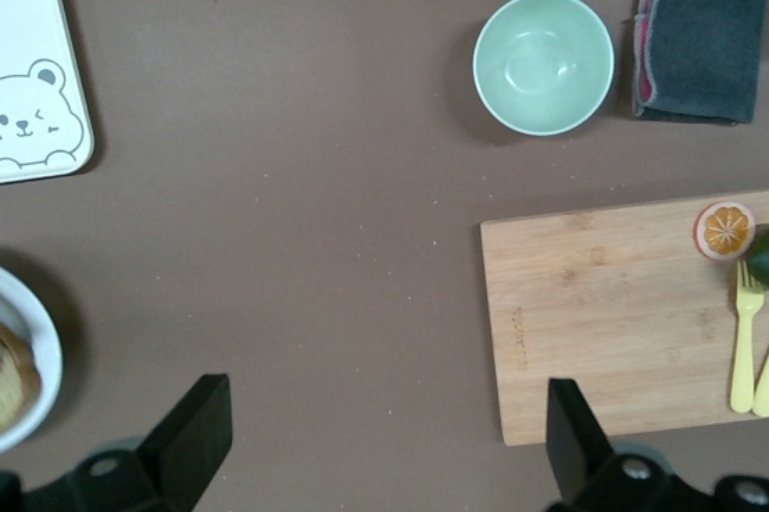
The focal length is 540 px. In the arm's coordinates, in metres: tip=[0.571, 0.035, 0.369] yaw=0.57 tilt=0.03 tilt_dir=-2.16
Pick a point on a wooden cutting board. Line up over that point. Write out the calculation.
Wooden cutting board: pixel (607, 300)
Where the gripper would land: (425, 207)
Offset right in the picture ≈ 0.179 m
Offset up in the picture ≈ -0.092 m
Picture right, in the arm's axes = (cos(yaw), sin(yaw)) = (cos(0.57), sin(0.57)) = (0.842, 0.540)
Picture up, in the arm's axes = (-sin(yaw), cos(yaw)) = (-0.540, 0.842)
Move = offset right × picture right + offset up × picture up = 0.179 × (0.842, 0.540) + (-0.092) × (-0.540, 0.842) = (0.200, 0.019) m
New position = tip + move = (0.571, 0.035) + (0.200, 0.019) = (0.771, 0.054) m
Length of the move = √(0.200² + 0.019²) = 0.201 m
Lined up to begin with (within 0.02 m)? 0.201 ≥ 0.02, so no
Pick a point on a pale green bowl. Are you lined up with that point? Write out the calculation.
Pale green bowl: pixel (544, 53)
Where the gripper would land: (425, 207)
Offset right in the picture ≈ 0.111 m
Offset up in the picture ≈ 0.146 m
Picture right, in the arm's axes = (cos(yaw), sin(yaw)) = (cos(0.57), sin(0.57)) = (0.842, 0.540)
Picture up, in the arm's axes = (-sin(yaw), cos(yaw)) = (-0.540, 0.842)
Move = offset right × picture right + offset up × picture up = 0.111 × (0.842, 0.540) + 0.146 × (-0.540, 0.842) = (0.015, 0.183) m
New position = tip + move = (0.571, 0.035) + (0.015, 0.183) = (0.586, 0.218) m
Length of the move = √(0.015² + 0.183²) = 0.184 m
Lined up (within 0.02 m)? 0.184 ≥ 0.02, so no
